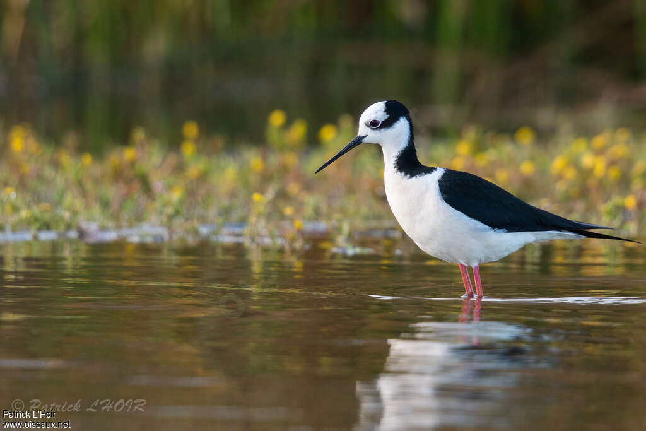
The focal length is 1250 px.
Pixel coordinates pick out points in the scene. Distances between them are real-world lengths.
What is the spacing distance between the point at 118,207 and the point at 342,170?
8.25 ft

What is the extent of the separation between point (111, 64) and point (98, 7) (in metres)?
3.84

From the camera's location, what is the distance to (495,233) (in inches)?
284

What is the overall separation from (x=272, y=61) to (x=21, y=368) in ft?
74.9

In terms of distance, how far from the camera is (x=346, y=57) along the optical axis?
90.9 ft

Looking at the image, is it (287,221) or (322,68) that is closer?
(287,221)

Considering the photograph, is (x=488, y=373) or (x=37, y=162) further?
(x=37, y=162)

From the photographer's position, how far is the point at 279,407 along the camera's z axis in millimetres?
4578

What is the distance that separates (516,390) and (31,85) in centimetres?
2228

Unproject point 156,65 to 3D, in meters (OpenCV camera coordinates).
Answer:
(-3.63, -3.26, 27.23)

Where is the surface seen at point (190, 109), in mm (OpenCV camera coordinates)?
(-2649, -2114, 24938)

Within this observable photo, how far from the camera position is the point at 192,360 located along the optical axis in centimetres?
534

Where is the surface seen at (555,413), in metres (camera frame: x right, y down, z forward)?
(0.83, 0.71, 4.48)

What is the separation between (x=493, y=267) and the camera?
8.56 meters

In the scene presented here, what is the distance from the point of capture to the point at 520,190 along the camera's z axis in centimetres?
1166

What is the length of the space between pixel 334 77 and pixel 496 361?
927 inches

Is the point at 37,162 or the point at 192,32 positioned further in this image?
the point at 192,32

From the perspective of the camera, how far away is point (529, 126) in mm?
20203

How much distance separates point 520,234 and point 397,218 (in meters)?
0.72

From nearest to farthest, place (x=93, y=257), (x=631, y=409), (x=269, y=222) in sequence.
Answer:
(x=631, y=409) < (x=93, y=257) < (x=269, y=222)

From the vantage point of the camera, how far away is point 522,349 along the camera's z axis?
558 cm

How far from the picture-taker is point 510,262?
8.87m

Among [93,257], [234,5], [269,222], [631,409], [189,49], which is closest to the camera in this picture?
[631,409]
